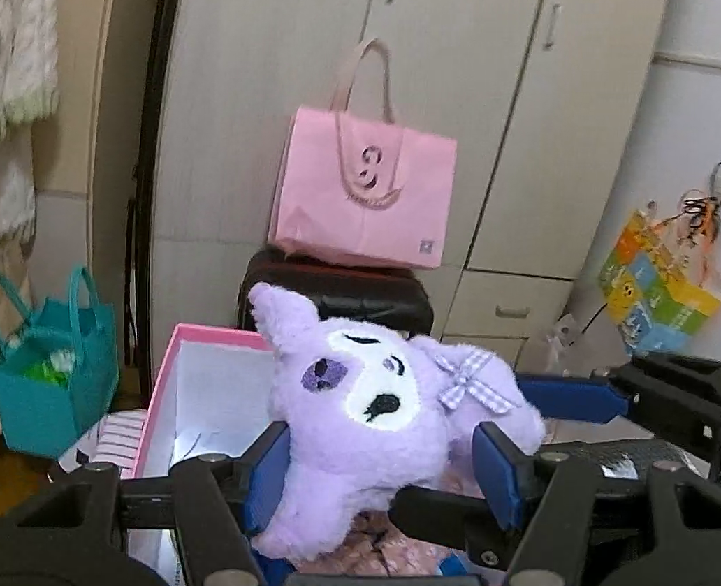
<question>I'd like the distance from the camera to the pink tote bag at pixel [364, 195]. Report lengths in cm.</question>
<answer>93.1 cm</answer>
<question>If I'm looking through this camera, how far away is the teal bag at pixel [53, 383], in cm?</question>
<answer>76.0 cm</answer>
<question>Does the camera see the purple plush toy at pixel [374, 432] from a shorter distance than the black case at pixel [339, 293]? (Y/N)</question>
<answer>Y</answer>
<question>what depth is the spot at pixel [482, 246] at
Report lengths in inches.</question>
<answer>46.6 in</answer>
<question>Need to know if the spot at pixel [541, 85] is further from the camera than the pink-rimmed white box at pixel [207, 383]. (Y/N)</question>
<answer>Y</answer>
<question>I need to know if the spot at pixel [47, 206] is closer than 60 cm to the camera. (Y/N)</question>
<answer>N</answer>
